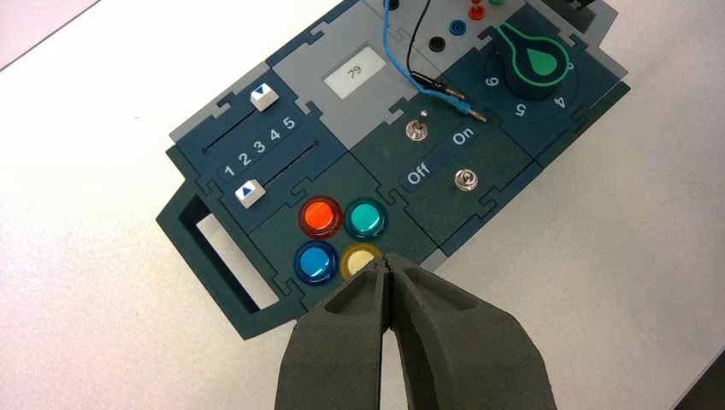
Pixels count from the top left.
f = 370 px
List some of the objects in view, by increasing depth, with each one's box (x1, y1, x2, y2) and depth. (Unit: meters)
- blue cable: [383, 0, 471, 115]; 0.282 m
- dark green control panel: [158, 0, 628, 338]; 0.289 m

